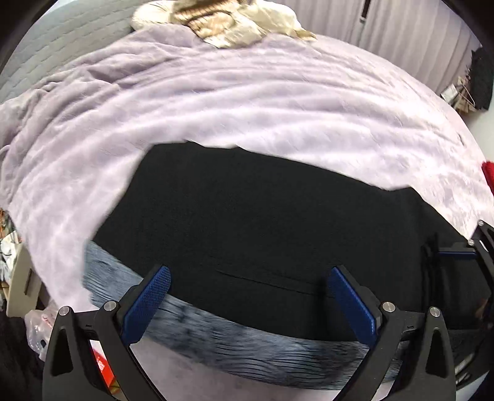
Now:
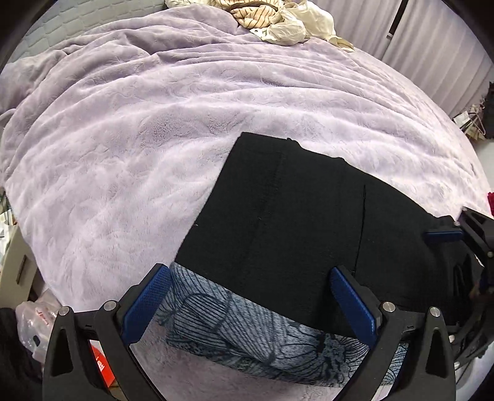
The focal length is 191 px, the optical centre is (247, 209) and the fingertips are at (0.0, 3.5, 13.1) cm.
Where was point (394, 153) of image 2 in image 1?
[330, 129]
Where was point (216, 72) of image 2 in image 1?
[151, 93]
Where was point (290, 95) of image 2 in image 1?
[211, 99]
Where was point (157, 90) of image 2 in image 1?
[107, 120]
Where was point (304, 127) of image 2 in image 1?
[217, 125]
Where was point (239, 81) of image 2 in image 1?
[172, 96]
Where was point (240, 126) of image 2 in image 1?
[157, 138]
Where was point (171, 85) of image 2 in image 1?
[116, 114]
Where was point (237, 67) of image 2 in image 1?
[171, 84]
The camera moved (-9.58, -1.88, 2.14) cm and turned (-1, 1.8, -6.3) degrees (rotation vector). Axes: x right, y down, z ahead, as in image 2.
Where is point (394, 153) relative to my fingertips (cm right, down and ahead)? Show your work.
Same point in image 1: (330, 129)
Lens distortion: too large to triangulate
Depth by eye ≈ 20.9 cm
Right of the camera ≈ 21.6 cm
Down from the camera ≈ -8.2 cm
Offset = (right, down, depth) - fingertips = (21.6, -8.2, 20.9) - (0.0, 3.5, 13.1) = (21.6, -11.7, 7.8) cm
Between the fingers? no
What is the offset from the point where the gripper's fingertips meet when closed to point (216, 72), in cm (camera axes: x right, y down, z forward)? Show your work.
Same point in image 1: (151, 93)
Lens distortion: too large to triangulate
Depth by eye ≈ 21.4 cm
Right of the camera ≈ -4.3 cm
Down from the camera ≈ -19.2 cm
Offset = (right, down, depth) - fingertips = (-4.3, -19.2, 21.4) - (0.0, 3.5, 13.1) = (-4.3, -22.7, 8.3) cm
Between the fingers? no
